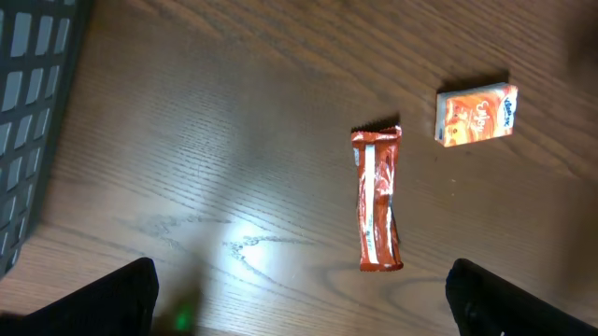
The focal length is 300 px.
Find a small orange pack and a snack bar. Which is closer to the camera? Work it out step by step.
Small orange pack: at (475, 114), depth ~ 29.8 cm
Snack bar: at (377, 202), depth ~ 33.8 cm
Compare the depths: 29.8 < 33.8
Answer: small orange pack
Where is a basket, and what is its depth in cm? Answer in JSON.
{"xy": [27, 93], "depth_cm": 20.8}
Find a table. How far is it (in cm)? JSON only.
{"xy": [234, 140], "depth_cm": 31.4}
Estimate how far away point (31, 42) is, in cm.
19.2
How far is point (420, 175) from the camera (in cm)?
35.0
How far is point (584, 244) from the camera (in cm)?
41.3
